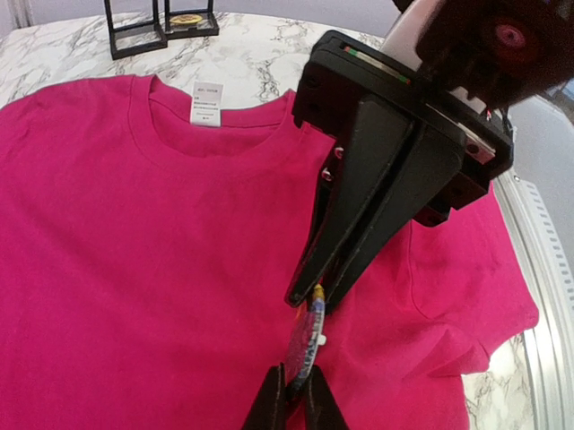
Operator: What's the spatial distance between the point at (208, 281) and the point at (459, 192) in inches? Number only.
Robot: 5.6
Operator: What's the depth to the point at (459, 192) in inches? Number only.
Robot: 5.2
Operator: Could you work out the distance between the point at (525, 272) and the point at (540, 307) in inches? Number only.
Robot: 1.5
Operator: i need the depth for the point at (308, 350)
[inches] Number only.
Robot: 3.2
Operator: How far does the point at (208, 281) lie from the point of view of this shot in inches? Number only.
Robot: 6.6
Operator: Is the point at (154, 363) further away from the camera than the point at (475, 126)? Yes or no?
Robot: Yes
